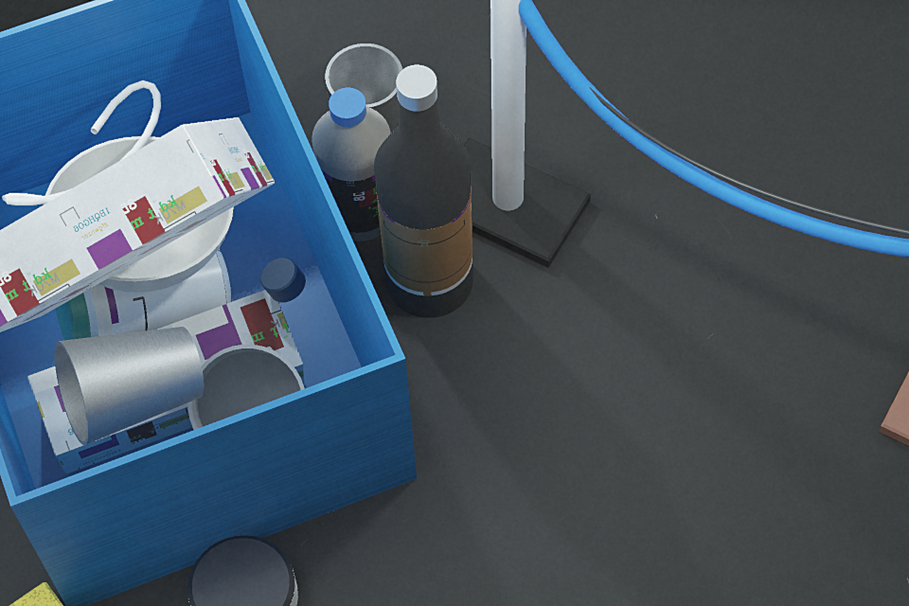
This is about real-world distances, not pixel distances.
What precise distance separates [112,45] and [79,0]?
1.930ft

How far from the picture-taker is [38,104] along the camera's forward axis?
67.13 inches

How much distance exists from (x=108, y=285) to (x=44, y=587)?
24.4cm

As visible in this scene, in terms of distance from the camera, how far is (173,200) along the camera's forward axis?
138.0cm

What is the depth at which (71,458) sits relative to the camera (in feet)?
5.36

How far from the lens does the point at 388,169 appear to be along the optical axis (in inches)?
61.62

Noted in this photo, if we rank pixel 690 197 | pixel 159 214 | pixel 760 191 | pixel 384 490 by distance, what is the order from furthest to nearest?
pixel 690 197 > pixel 384 490 > pixel 760 191 > pixel 159 214

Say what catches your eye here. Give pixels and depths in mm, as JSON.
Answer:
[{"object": "box", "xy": [125, 215], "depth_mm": 1386}, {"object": "cylinder", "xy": [282, 279], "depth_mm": 1634}]

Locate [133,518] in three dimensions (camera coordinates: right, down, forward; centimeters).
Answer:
(-24.2, 16.2, 151.5)

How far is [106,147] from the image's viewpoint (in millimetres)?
1650

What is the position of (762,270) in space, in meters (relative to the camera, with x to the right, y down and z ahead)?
(0.268, -0.028, 1.750)

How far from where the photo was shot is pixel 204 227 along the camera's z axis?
1653mm

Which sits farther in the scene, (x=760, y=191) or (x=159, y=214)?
(x=760, y=191)

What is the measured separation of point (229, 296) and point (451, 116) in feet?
0.96

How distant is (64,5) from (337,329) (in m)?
0.70

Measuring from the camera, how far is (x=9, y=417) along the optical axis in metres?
1.68

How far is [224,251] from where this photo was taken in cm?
176.7

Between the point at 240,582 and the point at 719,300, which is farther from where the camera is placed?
the point at 719,300
